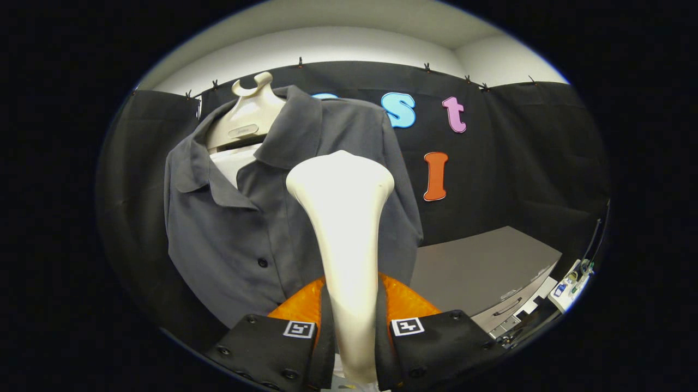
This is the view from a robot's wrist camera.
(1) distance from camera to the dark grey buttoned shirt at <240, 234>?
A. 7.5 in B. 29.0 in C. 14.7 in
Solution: A
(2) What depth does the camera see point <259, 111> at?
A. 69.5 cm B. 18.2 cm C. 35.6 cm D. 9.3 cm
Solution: B
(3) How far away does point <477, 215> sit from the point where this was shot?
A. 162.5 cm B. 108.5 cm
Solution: B
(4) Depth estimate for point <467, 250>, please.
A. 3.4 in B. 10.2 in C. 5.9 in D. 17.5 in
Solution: D
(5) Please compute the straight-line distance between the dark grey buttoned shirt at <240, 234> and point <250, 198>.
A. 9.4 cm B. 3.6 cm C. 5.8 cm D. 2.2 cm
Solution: C
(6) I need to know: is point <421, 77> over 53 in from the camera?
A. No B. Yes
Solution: A
